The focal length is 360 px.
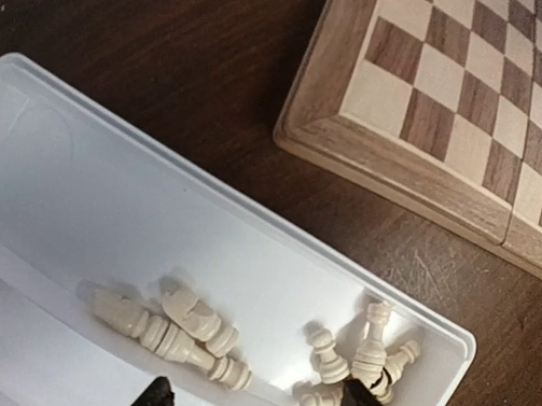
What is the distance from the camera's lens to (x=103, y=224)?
161 mm

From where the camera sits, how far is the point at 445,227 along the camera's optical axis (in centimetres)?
19.7

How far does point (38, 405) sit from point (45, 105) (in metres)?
0.16

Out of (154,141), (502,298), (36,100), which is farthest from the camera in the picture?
(502,298)

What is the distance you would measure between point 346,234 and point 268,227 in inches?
2.44

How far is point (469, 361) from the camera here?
15.7cm

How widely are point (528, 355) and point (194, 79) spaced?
0.997ft

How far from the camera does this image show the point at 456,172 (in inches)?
6.92

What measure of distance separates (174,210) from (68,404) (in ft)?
0.40

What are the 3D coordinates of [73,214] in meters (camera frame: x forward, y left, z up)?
(0.158, 0.095, -0.005)

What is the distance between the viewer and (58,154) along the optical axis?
0.16 meters

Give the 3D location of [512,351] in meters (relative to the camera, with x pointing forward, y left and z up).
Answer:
(0.214, -0.180, -0.108)

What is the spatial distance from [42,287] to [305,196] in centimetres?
13.7

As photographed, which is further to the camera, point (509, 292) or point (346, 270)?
point (509, 292)

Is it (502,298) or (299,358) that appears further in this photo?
(502,298)

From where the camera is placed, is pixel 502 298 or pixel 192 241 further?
pixel 502 298

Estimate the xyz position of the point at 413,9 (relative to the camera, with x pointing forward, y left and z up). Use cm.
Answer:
(17.6, -8.1, 11.0)

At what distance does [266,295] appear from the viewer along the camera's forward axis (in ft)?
0.58

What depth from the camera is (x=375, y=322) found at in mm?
176

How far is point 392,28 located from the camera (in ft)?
0.57

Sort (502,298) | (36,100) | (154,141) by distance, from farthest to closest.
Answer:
(502,298) > (36,100) > (154,141)

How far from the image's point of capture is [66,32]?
0.533 ft

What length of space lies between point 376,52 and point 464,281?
0.483 feet
